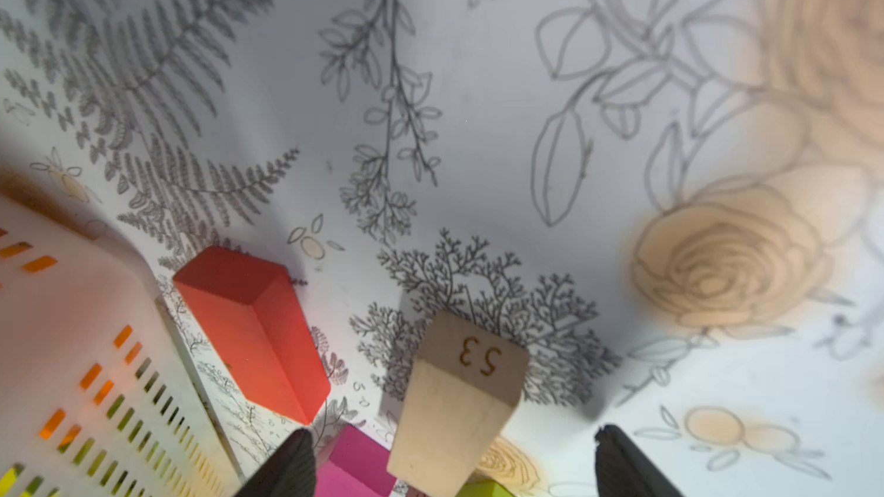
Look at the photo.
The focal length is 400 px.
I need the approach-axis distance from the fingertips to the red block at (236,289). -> 3.0 centimeters
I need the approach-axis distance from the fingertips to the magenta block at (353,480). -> 3.7 centimeters
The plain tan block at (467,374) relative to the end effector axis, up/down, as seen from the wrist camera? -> up by 1.8 centimeters
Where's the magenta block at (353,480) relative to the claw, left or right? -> left
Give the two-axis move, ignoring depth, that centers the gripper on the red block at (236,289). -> left by 6.2 centimeters, up by 2.2 centimeters
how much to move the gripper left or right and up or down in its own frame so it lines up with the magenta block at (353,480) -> left by 4.1 centimeters, down by 7.0 centimeters
